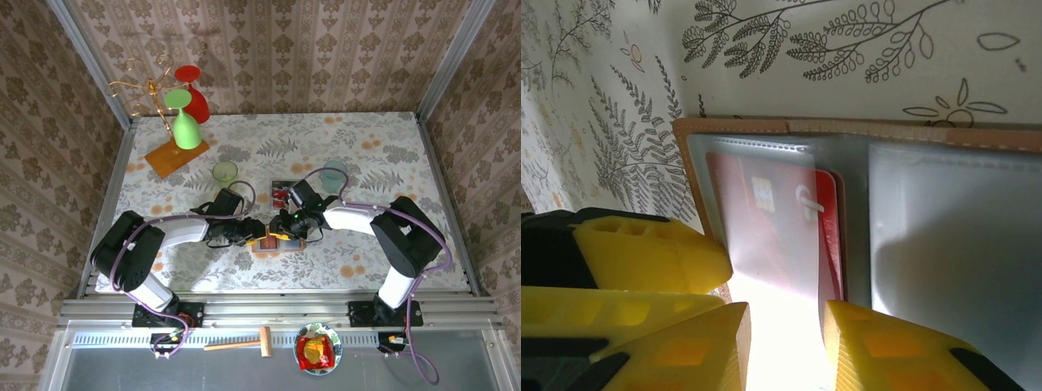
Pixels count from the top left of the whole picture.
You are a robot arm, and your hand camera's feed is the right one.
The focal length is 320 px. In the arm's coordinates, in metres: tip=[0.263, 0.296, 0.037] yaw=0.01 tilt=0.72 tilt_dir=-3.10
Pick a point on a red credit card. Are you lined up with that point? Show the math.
Red credit card: at (766, 224)
Spot straight below the gripper: (826, 280)
Gap right in the image ≈ -0.026 m
Gap up in the image ≈ 0.013 m
Image right, in the arm's axes = (cos(yaw), sin(yaw)) = (cos(0.01), sin(0.01)) = (1.000, 0.010)
Image up, in the arm's axes = (-sin(yaw), cos(yaw)) = (-0.010, 1.000)
Move = gap right * image right + gap up * image up = -0.026 * (1.000, 0.010) + 0.013 * (-0.010, 1.000) = (-0.026, 0.013) m
Goal = tip + move = (0.263, 0.296) + (-0.026, 0.013) = (0.237, 0.309) m
Length of the move = sqrt((-0.026)^2 + 0.013^2) = 0.029 m
Lined up (within 0.02 m)? 0.029 >= 0.02, so no
